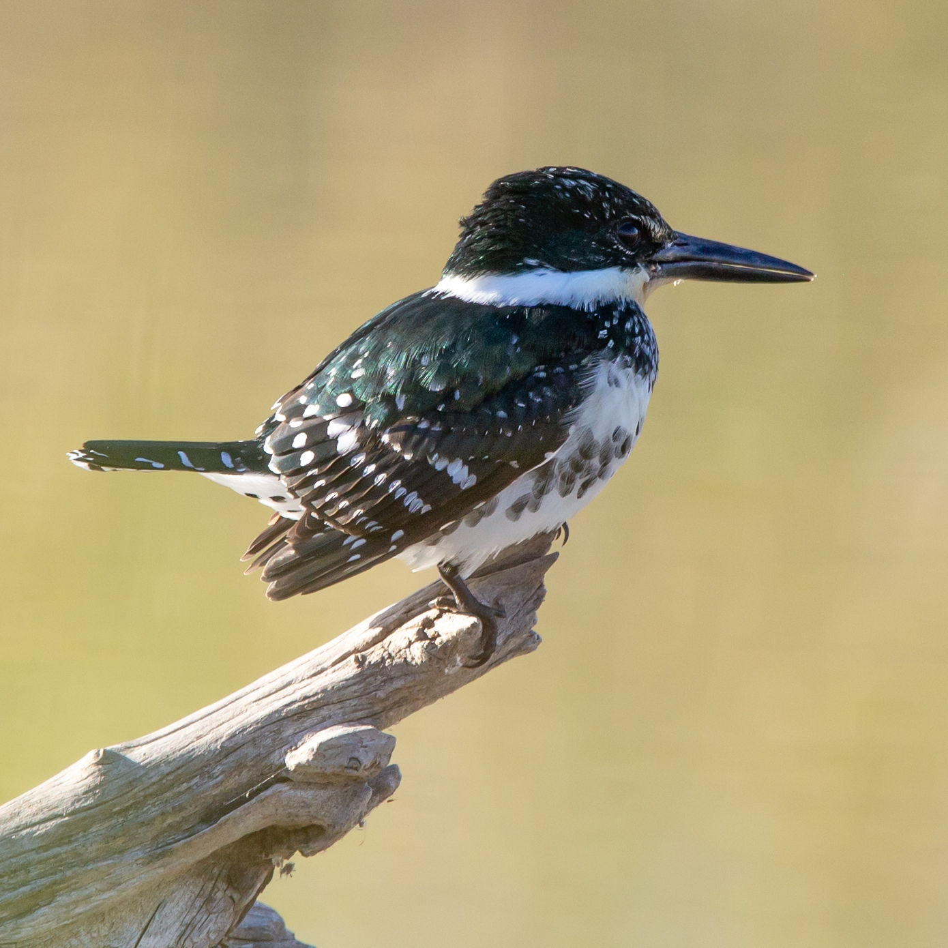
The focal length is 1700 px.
**In this photo, does the green kingfisher lie less than 30 cm from the point the shot was taken from? Return a boolean.**
False

**need distance the green kingfisher @ <467, 394> to the spot at <115, 805>**
About 13.3 cm

**Depth to the spot at <338, 424>, please.**
About 43.7 cm

**How far away does the spot at <387, 519> sit from the point where this was shot?**
About 42.6 cm

